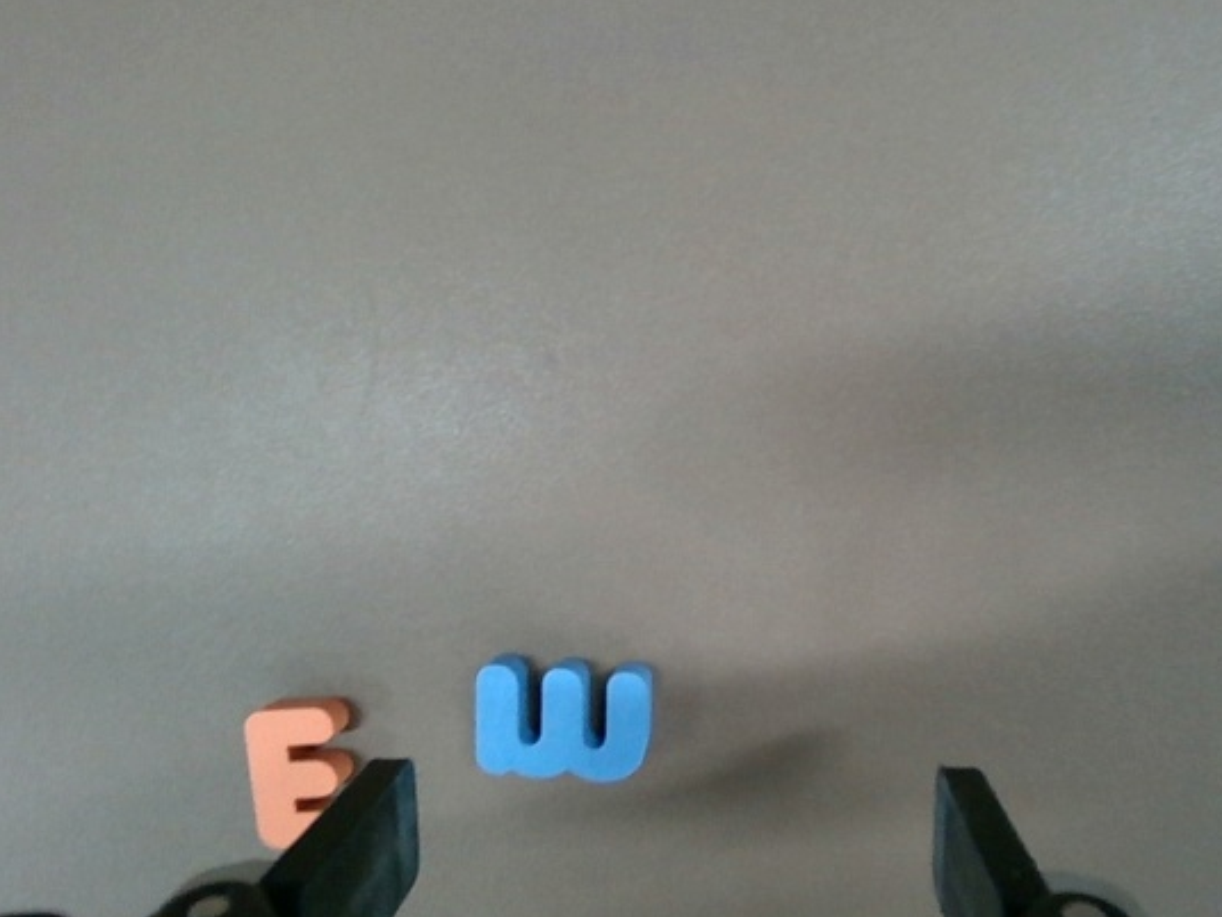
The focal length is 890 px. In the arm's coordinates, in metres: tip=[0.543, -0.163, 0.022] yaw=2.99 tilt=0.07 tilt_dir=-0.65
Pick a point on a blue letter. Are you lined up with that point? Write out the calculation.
Blue letter: pixel (561, 717)
Where the gripper would land: (693, 752)
Offset right in the image ≈ -0.026 m
Offset up in the image ≈ 0.010 m
Image right, in the arm's axes = (cos(yaw), sin(yaw)) = (cos(2.99), sin(2.99)) = (-0.989, 0.151)
Image up, in the arm's axes = (-sin(yaw), cos(yaw)) = (-0.151, -0.989)
Move = offset right · image right + offset up · image up = -0.026 · (-0.989, 0.151) + 0.010 · (-0.151, -0.989) = (0.024, -0.014) m
Target = tip + move = (0.543, -0.163) + (0.024, -0.014) = (0.567, -0.177) m
Distance to move = √(0.024² + (-0.014)²) = 0.028 m
Lined up (within 0.02 m)? 0.028 ≥ 0.02, so no
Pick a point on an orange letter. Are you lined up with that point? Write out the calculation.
Orange letter: pixel (299, 769)
Where the gripper would land: (693, 752)
Offset right in the image ≈ -0.086 m
Offset up in the image ≈ -0.002 m
Image right, in the arm's axes = (cos(yaw), sin(yaw)) = (cos(2.99), sin(2.99)) = (-0.989, 0.151)
Image up, in the arm's axes = (-sin(yaw), cos(yaw)) = (-0.151, -0.989)
Move = offset right · image right + offset up · image up = -0.086 · (-0.989, 0.151) + (-0.002) · (-0.151, -0.989) = (0.085, -0.011) m
Target = tip + move = (0.543, -0.163) + (0.085, -0.011) = (0.628, -0.174) m
Distance to move = √(0.085² + (-0.011)²) = 0.086 m
Lined up (within 0.02 m)? 0.086 ≥ 0.02, so no
